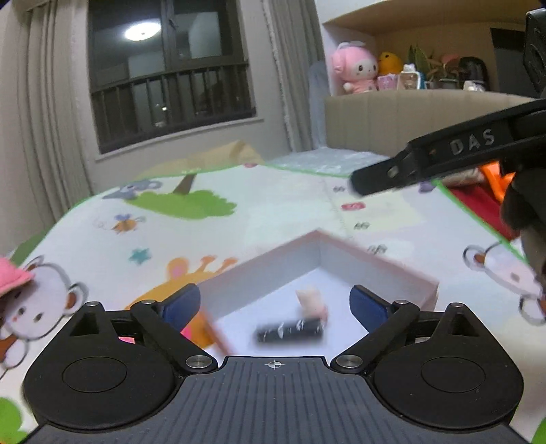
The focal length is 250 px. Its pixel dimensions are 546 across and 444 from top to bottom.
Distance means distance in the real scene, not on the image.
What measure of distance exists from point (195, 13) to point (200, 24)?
144mm

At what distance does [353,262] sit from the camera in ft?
1.046

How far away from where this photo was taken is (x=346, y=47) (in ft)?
4.227

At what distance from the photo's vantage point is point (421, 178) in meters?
0.103

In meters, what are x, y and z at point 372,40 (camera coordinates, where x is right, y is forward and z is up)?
(0.740, 1.444, 1.391)

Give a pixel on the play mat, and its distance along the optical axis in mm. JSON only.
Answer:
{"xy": [290, 208], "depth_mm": 612}

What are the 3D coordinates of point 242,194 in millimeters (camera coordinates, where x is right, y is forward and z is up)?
(-85, 687, 83)

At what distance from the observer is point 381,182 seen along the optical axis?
137 millimetres

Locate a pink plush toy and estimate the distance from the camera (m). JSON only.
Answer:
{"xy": [357, 72], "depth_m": 1.296}

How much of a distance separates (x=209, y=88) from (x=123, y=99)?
74.9 centimetres

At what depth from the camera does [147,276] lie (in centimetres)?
40.9

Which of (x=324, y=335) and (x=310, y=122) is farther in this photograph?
(x=310, y=122)

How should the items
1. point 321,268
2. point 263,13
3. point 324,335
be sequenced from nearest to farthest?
point 324,335 < point 321,268 < point 263,13

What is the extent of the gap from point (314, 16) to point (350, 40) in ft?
3.012

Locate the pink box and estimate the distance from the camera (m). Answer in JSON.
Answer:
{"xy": [403, 273], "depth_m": 0.251}

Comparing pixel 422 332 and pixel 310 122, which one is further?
pixel 310 122

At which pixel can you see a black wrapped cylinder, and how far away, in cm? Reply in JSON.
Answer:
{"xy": [290, 330], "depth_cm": 27.1}

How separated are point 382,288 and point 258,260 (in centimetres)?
15.8

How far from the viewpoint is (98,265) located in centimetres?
39.7

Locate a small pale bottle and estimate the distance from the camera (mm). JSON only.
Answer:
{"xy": [311, 302], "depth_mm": 296}

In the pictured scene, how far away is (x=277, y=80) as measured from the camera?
209.9 centimetres

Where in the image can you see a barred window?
(171, 75)

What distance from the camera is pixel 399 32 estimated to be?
4.125 feet
